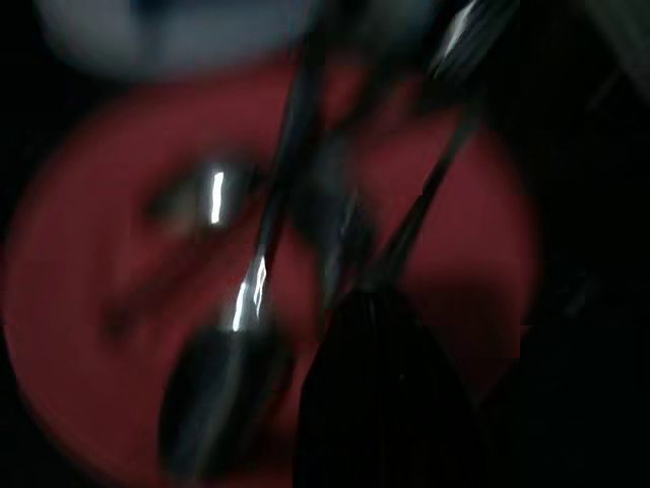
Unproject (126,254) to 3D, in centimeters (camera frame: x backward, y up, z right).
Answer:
(-15.2, -0.5, -7.4)

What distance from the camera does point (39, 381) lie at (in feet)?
0.494

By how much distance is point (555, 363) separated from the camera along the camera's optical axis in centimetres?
16.2

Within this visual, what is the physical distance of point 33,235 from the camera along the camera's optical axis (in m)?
0.175

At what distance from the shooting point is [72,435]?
143mm

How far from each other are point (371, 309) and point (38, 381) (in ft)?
0.450

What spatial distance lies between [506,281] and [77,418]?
15.4 centimetres

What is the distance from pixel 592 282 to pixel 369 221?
0.121 m

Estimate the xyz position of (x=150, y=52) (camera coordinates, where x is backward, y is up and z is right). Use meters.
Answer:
(-0.253, 0.116, -0.109)

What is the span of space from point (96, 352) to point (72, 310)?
24 millimetres

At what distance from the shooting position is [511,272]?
0.134 metres

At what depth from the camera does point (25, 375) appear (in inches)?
6.01

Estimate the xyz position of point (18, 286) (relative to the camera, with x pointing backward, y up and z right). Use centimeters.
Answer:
(-16.7, -1.8, -12.5)

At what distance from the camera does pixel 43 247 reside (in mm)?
173

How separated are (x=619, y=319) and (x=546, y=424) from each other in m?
0.057

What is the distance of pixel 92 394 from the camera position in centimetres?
14.8

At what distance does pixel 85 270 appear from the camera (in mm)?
155

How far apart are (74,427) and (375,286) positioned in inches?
4.62
